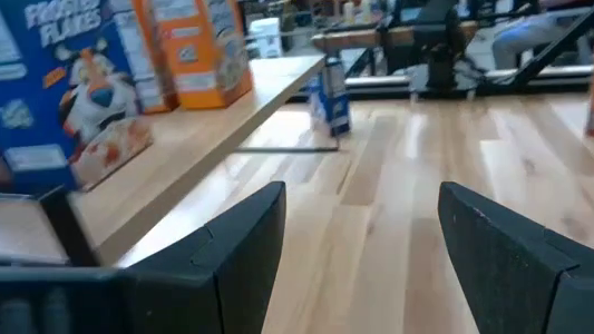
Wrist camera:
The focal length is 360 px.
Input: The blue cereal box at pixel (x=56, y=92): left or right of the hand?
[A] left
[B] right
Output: [A]
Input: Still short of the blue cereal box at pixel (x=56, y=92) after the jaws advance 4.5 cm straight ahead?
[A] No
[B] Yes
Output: [B]
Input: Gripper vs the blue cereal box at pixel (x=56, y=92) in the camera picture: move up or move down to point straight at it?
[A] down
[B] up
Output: [B]
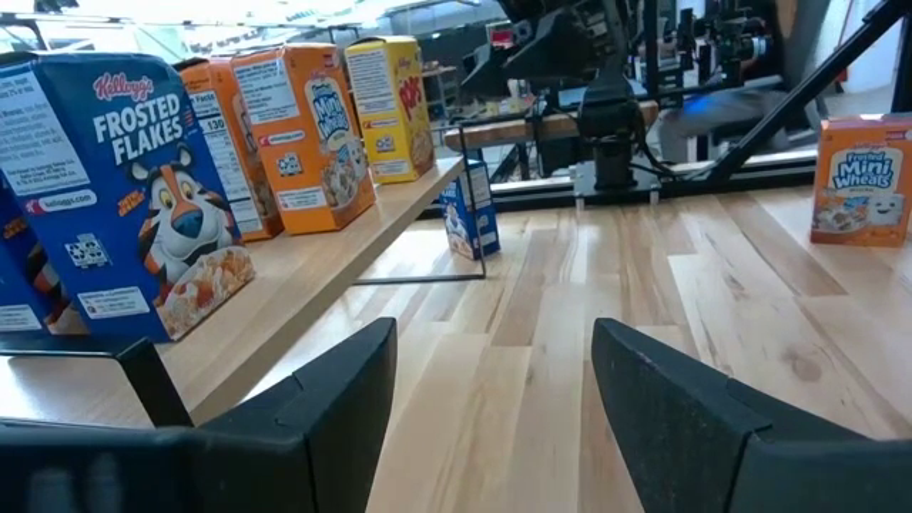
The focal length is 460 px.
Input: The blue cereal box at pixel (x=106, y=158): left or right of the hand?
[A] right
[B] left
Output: [B]
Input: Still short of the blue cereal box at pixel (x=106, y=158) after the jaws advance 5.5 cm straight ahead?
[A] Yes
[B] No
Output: [A]
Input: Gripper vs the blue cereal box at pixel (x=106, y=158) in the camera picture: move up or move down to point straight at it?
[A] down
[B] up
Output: [B]
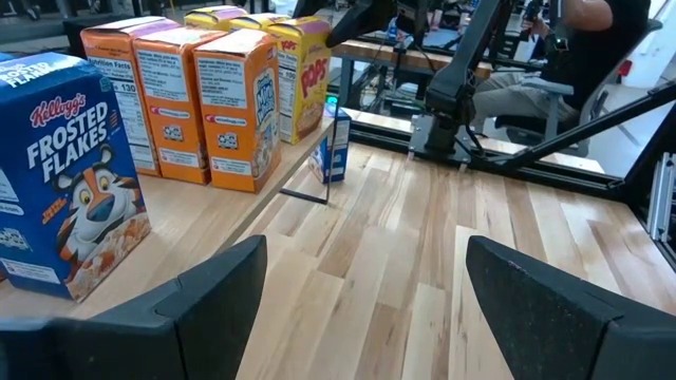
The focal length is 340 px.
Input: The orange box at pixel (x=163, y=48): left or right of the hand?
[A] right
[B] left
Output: [B]
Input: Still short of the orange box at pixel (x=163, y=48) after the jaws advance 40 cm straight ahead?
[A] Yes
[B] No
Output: [B]
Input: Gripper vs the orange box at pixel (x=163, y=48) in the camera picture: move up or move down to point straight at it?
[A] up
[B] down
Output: [A]
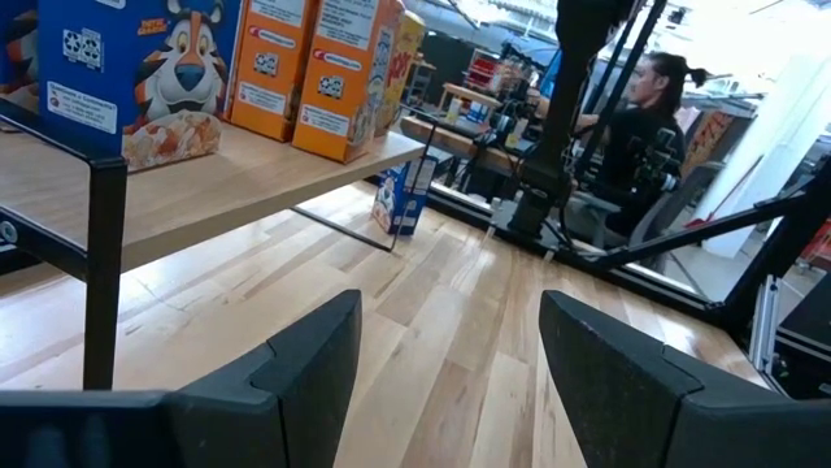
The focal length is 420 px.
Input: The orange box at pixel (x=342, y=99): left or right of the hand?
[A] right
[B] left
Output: [B]
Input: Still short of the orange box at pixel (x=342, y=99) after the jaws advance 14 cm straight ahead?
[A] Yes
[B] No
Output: [A]
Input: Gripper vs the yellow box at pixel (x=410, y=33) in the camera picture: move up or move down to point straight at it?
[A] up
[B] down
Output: [A]
